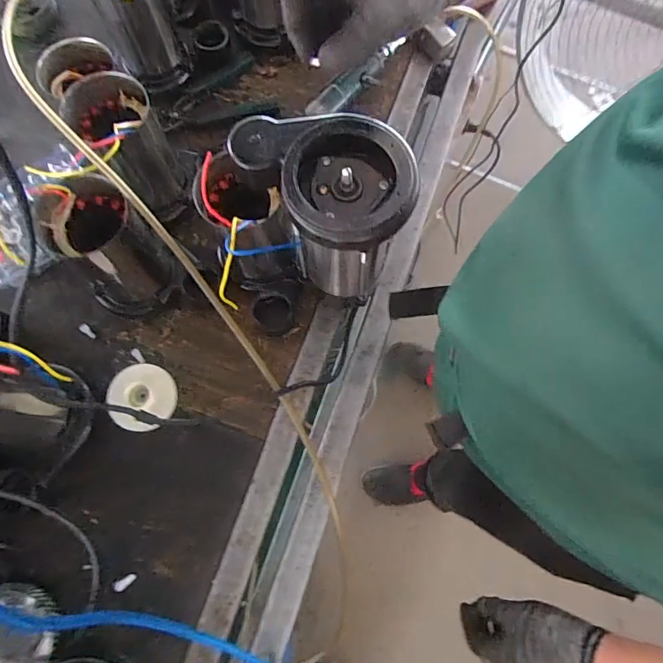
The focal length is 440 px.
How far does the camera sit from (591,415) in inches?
9.13

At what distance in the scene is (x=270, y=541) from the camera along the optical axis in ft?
1.708

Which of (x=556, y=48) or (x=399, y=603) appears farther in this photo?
(x=399, y=603)

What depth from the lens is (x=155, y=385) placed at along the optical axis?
548 millimetres

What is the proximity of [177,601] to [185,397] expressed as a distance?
0.228 metres

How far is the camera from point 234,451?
0.548m

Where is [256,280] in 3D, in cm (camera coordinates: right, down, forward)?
(-9.7, -6.6, 57.5)

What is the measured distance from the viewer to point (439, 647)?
1.114m

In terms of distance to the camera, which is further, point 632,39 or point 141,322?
point 632,39

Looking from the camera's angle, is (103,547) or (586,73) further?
(586,73)

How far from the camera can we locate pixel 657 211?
0.696 ft

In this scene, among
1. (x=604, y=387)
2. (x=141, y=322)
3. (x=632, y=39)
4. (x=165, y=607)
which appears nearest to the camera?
(x=604, y=387)

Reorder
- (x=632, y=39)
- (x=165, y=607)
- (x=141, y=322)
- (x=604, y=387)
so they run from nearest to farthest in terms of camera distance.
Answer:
(x=604, y=387), (x=165, y=607), (x=141, y=322), (x=632, y=39)

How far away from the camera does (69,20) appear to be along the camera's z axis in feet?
2.329

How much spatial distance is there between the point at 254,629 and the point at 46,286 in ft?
1.645

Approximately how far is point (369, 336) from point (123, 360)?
12.66 inches

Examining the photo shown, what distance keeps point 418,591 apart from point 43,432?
1030 millimetres

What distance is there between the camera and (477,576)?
1.135 metres

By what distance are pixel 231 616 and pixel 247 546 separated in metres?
0.070

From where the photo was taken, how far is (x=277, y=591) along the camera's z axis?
0.502 m

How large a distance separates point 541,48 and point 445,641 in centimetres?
147.0

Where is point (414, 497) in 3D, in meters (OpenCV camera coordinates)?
(0.235, 0.471, 1.251)

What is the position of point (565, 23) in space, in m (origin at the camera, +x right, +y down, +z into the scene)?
(0.520, -0.685, 0.979)
